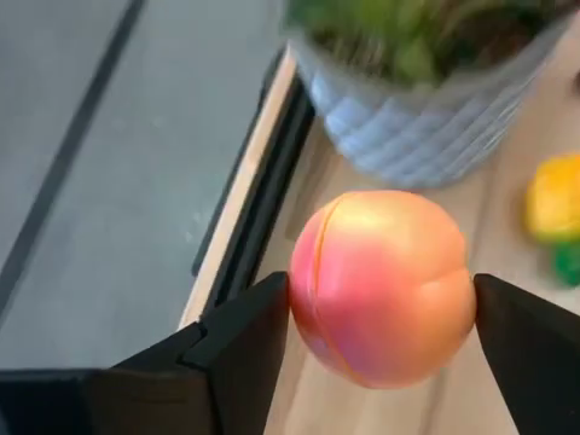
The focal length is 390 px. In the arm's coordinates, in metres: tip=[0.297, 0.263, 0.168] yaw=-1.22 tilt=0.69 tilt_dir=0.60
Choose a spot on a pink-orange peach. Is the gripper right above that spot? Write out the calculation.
Pink-orange peach: at (382, 295)
Where the gripper would land: (382, 289)
Error right in the picture ≈ 0.002 m
Error up in the picture ≈ -0.004 m
Picture right, in the arm's axes = (cos(yaw), sin(yaw)) = (cos(-1.22), sin(-1.22)) = (0.344, -0.939)
Picture up, in the arm's axes = (-sin(yaw), cos(yaw)) = (0.939, 0.344)
Move = error right * picture right + error up * picture up = 0.002 * (0.344, -0.939) + (-0.004) * (0.939, 0.344) = (-0.003, -0.003) m
New position = tip + move = (0.297, 0.263) + (-0.003, -0.003) = (0.294, 0.260) m
Distance to move = sqrt((-0.003)^2 + (-0.003)^2) = 0.004 m
Lined up (within 0.02 m)? 0.004 < 0.02, so yes
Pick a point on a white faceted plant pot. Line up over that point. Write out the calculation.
White faceted plant pot: at (413, 134)
Where the gripper would land: (382, 289)
Error right in the picture ≈ 0.011 m
Error up in the picture ≈ 0.078 m
Picture right, in the arm's axes = (cos(yaw), sin(yaw)) = (cos(-1.22), sin(-1.22)) = (0.344, -0.939)
Picture up, in the arm's axes = (-sin(yaw), cos(yaw)) = (0.939, 0.344)
Move = error right * picture right + error up * picture up = 0.011 * (0.344, -0.939) + 0.078 * (0.939, 0.344) = (0.077, 0.017) m
New position = tip + move = (0.297, 0.263) + (0.077, 0.017) = (0.374, 0.280) m
Distance to move = sqrt(0.077^2 + 0.017^2) = 0.079 m
Already lined up (within 0.02 m)? 0.079 >= 0.02, so no
